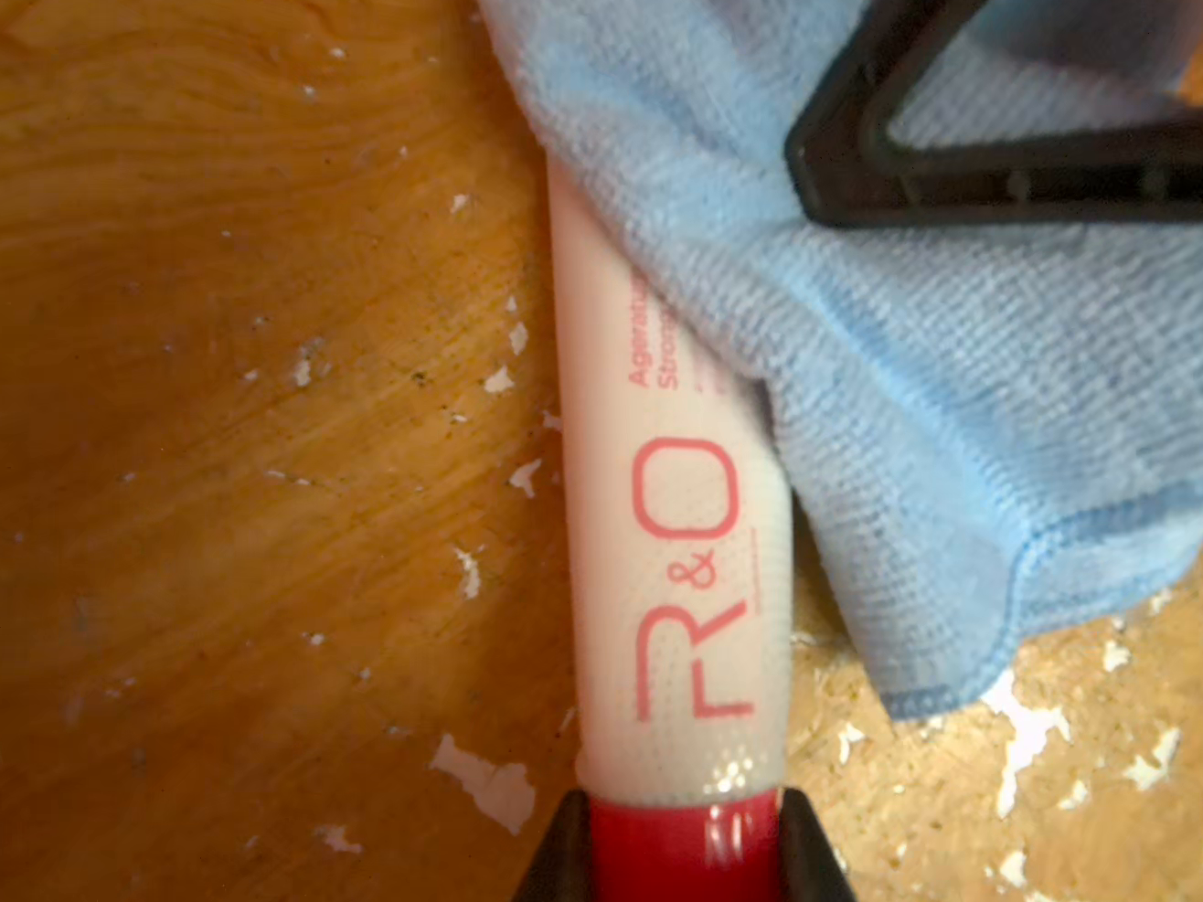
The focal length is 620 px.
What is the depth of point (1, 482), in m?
0.097
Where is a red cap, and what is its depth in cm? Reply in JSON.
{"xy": [687, 867], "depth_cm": 7.8}
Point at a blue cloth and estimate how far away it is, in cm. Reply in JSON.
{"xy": [1035, 391], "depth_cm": 8.6}
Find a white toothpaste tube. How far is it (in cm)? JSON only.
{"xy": [676, 482], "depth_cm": 8.3}
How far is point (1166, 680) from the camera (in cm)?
11.8
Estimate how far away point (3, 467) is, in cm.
9.8
